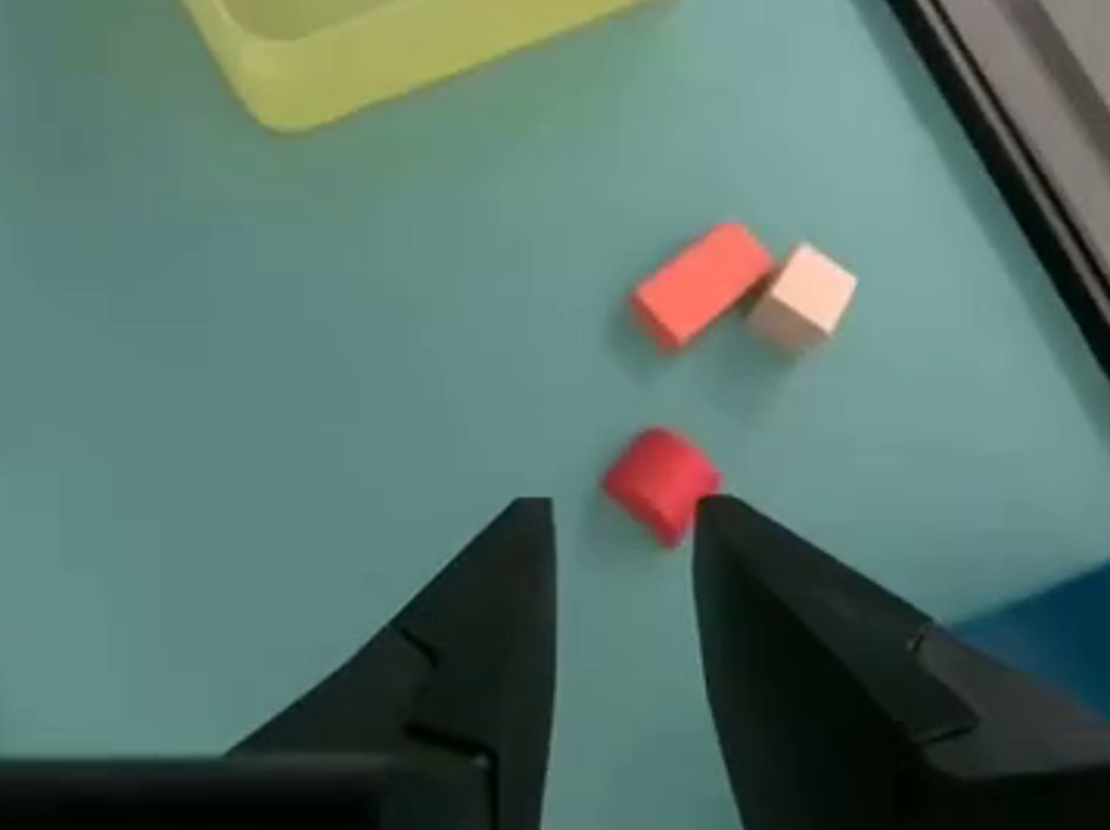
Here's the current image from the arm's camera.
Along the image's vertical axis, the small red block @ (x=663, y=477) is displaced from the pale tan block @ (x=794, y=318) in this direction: down.
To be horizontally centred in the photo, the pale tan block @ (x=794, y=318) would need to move left.
